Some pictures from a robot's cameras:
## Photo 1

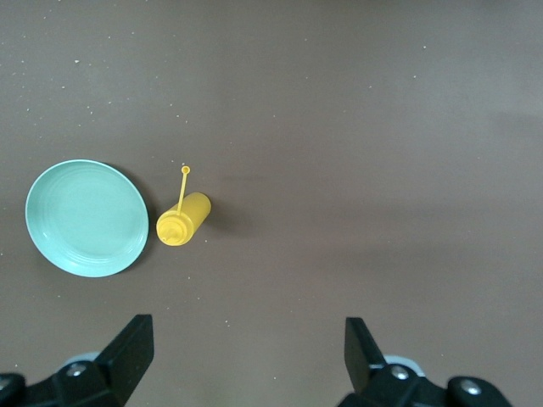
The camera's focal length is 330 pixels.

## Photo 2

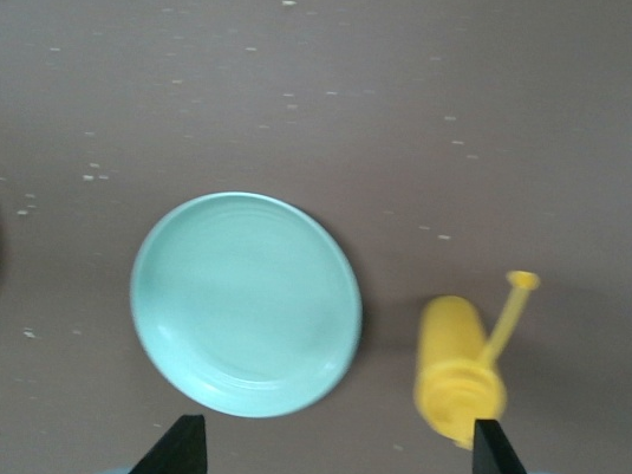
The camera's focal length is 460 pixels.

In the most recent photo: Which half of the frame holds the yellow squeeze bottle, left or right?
right
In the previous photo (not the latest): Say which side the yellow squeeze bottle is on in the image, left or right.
left
